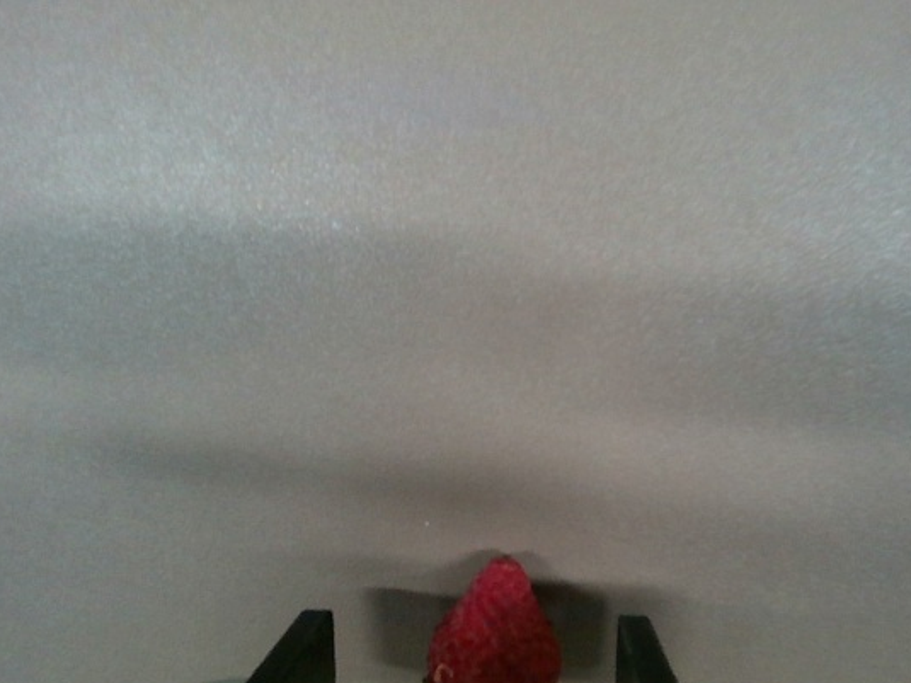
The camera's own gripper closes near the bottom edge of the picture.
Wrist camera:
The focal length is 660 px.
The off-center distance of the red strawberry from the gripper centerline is 0.6 cm to the right.
